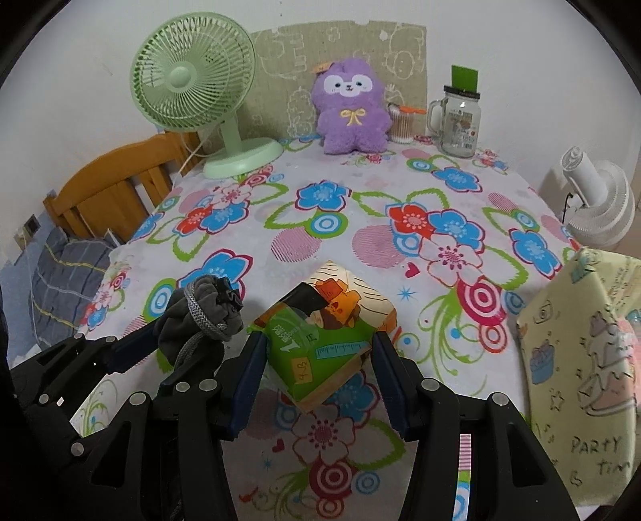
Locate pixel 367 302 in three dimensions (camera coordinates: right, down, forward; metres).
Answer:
(0.027, 0.015, 0.133)

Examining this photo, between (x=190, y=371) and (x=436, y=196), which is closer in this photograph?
(x=190, y=371)

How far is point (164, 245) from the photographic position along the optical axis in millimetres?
298

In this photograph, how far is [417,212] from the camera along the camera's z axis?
0.280m

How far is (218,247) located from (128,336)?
178 millimetres

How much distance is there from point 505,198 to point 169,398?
0.442 metres

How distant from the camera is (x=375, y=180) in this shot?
33.9cm

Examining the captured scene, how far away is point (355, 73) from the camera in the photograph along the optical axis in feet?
1.181

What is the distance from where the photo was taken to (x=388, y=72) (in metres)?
0.389

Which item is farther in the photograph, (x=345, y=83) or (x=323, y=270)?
(x=345, y=83)

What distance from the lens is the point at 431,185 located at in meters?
0.321

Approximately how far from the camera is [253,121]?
49.9cm

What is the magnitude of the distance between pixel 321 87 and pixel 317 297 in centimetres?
44.1

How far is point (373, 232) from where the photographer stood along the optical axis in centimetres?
26.1

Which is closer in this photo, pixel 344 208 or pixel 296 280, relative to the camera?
pixel 296 280

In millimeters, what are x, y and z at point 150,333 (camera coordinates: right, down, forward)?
(-107, 37, 128)

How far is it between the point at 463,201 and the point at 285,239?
244 mm

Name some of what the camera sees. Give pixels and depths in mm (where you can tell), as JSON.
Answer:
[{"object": "yellow party bag", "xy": [581, 361]}, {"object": "green tissue pack", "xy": [321, 329], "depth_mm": 125}]
